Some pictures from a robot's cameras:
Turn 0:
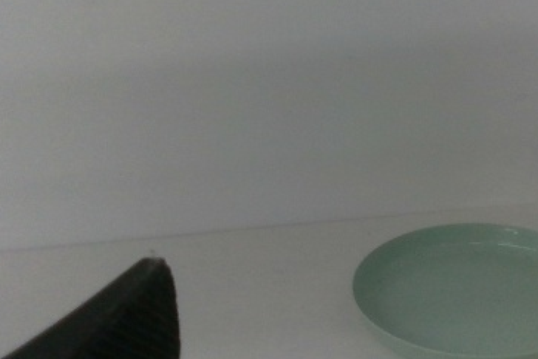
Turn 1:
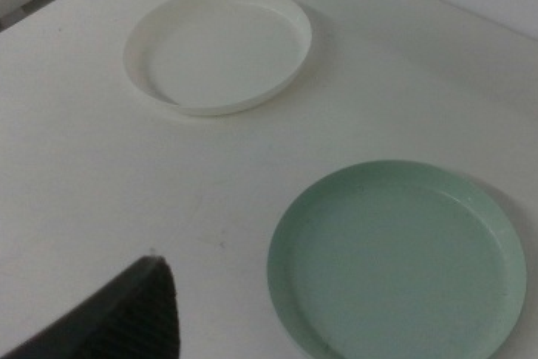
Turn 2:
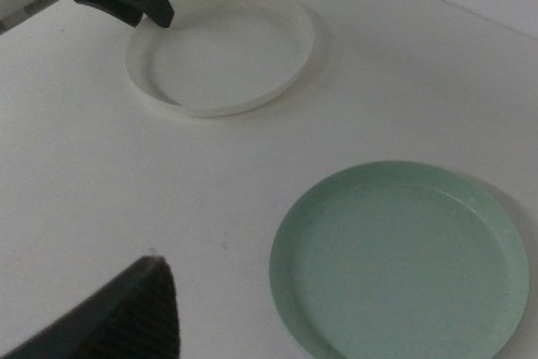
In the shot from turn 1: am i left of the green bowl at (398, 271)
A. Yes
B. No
A. Yes
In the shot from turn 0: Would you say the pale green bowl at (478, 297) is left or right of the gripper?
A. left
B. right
B. right
